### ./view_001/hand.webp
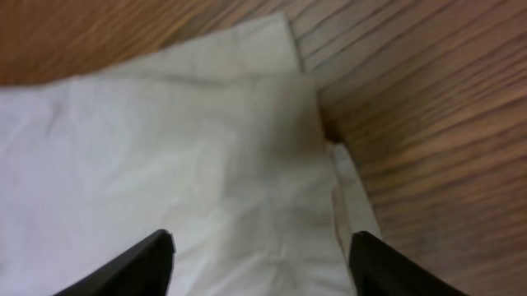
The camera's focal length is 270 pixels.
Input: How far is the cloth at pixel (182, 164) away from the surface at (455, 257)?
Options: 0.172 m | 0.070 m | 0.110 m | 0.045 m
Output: 0.172 m
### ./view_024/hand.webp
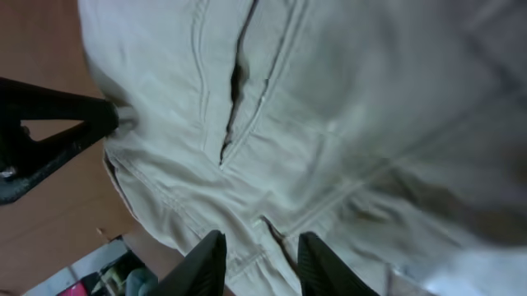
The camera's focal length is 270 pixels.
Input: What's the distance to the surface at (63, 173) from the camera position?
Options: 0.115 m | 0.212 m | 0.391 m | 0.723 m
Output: 0.723 m
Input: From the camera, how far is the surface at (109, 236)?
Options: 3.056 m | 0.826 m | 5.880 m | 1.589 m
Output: 0.826 m
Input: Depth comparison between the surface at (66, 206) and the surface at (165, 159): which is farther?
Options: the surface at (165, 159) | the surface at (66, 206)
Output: the surface at (66, 206)
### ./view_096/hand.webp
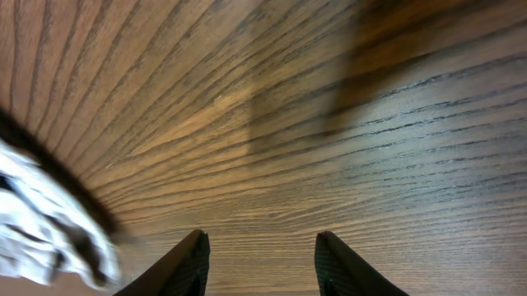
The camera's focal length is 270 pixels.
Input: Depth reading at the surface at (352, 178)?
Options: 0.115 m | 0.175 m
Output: 0.115 m
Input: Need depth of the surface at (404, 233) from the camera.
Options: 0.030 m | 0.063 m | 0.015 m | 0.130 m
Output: 0.130 m
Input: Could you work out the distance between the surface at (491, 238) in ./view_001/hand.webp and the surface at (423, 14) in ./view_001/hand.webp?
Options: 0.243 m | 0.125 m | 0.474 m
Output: 0.125 m
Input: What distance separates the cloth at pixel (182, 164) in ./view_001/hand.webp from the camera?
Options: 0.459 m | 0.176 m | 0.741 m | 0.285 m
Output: 0.176 m
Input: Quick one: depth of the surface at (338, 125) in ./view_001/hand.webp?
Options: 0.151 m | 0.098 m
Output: 0.151 m
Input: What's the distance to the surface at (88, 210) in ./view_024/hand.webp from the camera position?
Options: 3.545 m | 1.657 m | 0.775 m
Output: 0.775 m
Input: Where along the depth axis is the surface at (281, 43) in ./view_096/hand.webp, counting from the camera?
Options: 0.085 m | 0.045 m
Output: 0.085 m
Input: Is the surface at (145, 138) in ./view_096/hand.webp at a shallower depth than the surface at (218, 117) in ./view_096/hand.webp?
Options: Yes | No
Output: No
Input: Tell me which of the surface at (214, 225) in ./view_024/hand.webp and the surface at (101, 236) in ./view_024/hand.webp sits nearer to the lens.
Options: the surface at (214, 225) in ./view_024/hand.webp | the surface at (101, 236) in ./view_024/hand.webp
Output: the surface at (214, 225) in ./view_024/hand.webp
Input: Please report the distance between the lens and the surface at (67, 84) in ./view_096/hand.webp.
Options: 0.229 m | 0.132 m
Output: 0.132 m
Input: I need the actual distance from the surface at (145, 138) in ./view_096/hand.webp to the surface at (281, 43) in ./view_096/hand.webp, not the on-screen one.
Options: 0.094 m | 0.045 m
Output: 0.094 m
